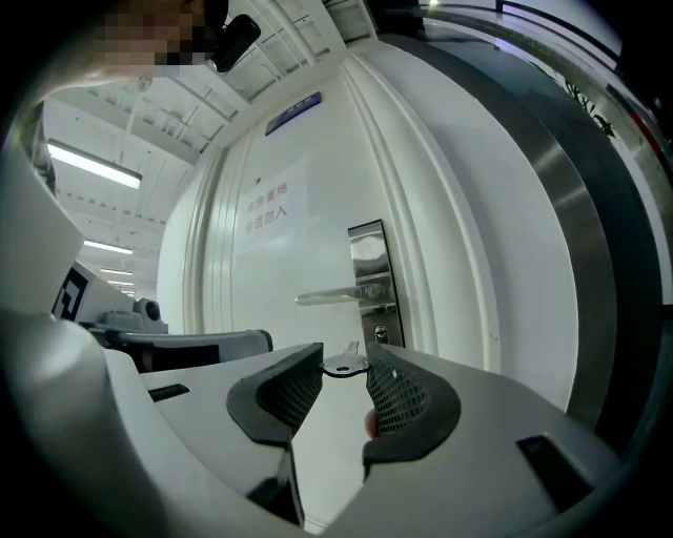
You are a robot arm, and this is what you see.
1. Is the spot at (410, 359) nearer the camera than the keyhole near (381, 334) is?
Yes
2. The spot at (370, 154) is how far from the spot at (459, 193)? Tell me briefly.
Somewhere around 0.227 m.
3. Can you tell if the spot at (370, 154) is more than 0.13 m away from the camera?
Yes
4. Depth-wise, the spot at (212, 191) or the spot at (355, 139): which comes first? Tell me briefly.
The spot at (355, 139) is closest.
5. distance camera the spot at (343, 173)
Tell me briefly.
It's 0.344 m away.
